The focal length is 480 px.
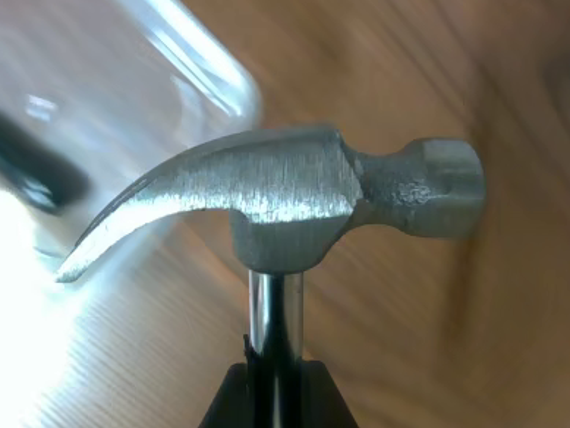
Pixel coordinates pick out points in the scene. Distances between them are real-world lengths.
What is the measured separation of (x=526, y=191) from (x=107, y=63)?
28.2 cm

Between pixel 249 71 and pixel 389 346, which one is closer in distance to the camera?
pixel 249 71

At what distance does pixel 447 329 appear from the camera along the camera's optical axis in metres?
0.329

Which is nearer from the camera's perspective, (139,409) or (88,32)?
(88,32)

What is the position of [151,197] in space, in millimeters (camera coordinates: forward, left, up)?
(80, 23, 3)

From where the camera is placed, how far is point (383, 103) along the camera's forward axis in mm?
305

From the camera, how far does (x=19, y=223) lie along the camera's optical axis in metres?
0.293

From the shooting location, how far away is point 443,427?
1.111 ft

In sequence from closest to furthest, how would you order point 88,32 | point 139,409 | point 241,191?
1. point 241,191
2. point 88,32
3. point 139,409

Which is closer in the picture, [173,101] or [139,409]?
[173,101]

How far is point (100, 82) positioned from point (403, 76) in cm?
18.8

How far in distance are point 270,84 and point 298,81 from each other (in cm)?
1.7

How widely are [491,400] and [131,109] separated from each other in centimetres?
31.7

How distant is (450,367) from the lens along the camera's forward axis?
333 mm

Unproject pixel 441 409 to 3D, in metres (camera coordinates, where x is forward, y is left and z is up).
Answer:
(0.337, -0.111, -0.139)

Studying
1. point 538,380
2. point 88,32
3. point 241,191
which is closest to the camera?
point 241,191

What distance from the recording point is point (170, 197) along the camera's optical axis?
3.11 inches

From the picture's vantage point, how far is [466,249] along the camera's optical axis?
32.3 centimetres

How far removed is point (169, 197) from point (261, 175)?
1.6 cm

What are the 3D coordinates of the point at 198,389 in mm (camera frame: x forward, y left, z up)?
(318, 59, -119)

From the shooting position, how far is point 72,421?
313mm

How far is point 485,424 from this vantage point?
34.2cm

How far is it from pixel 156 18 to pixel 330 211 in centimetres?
25.5
